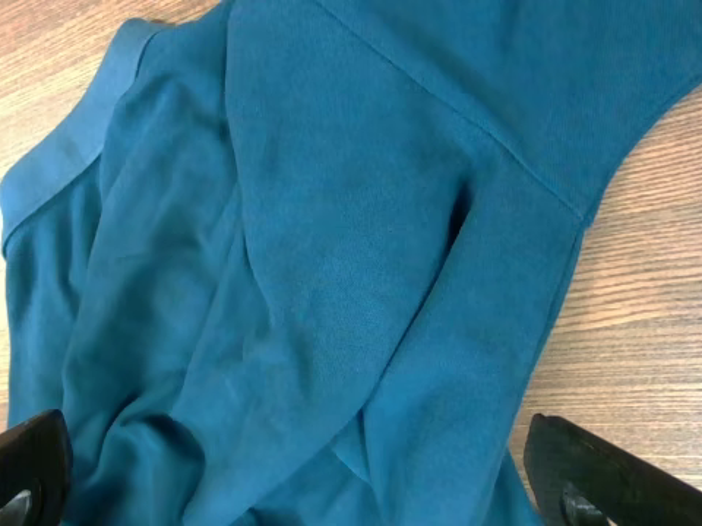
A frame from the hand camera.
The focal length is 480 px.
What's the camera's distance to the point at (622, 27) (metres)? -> It's about 0.217 metres away.
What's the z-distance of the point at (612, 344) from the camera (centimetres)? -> 23.6 centimetres, roughly.
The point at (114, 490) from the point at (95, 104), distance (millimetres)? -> Roughly 253 millimetres in a straight line.
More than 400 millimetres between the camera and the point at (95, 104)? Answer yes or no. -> no
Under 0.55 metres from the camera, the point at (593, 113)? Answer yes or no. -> yes
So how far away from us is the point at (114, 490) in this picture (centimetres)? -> Its depth is about 29.9 centimetres.
